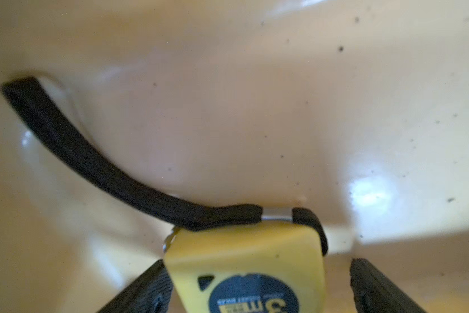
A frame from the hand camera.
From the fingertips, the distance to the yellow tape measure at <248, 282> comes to 2 centimetres.
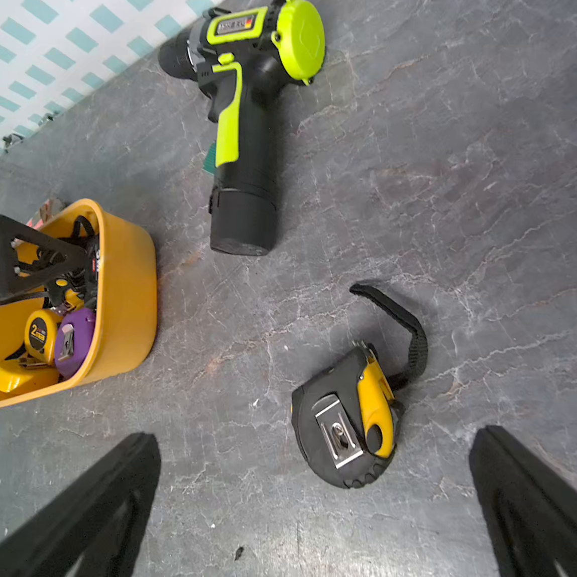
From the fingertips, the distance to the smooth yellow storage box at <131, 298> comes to 27 centimetres.
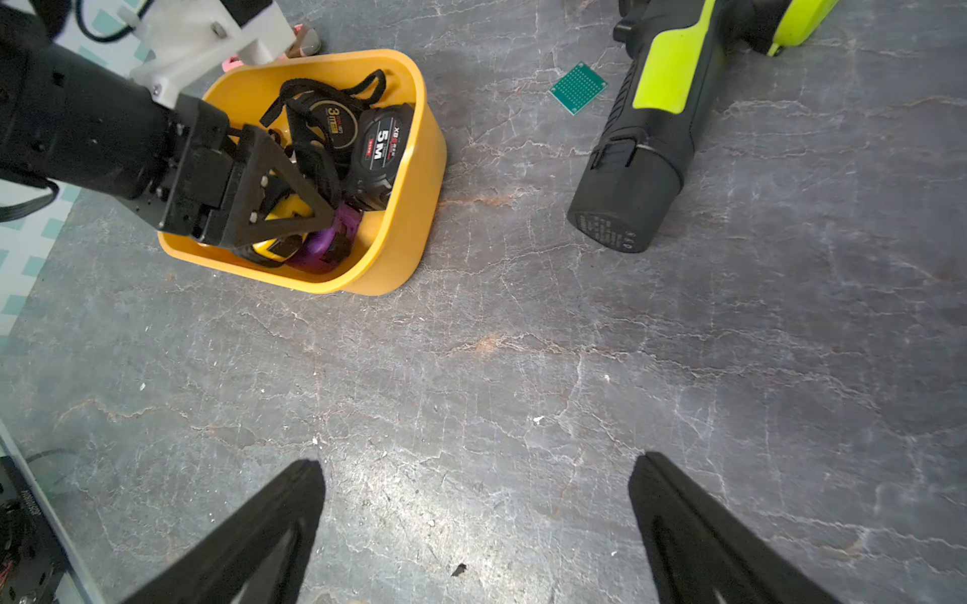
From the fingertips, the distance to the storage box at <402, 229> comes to 16 centimetres.
